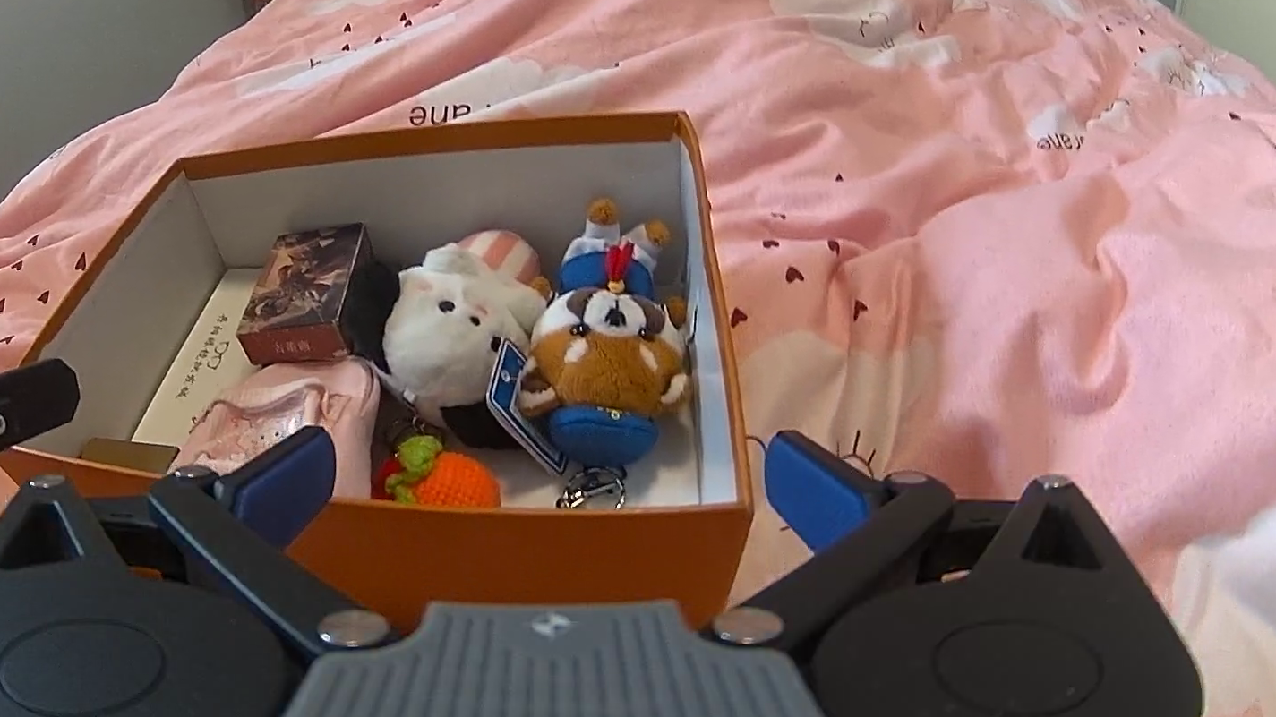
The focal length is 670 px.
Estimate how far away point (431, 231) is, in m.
0.38
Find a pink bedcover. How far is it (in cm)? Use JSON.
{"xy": [1049, 239], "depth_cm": 24.6}
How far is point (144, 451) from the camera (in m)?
0.26
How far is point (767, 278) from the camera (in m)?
0.35
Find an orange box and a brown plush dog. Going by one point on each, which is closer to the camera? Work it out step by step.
Orange box: at (422, 186), depth ~ 35.8 cm
Brown plush dog: at (601, 348), depth ~ 28.1 cm
Compare the depths: 28.1 < 35.8
Closer: brown plush dog
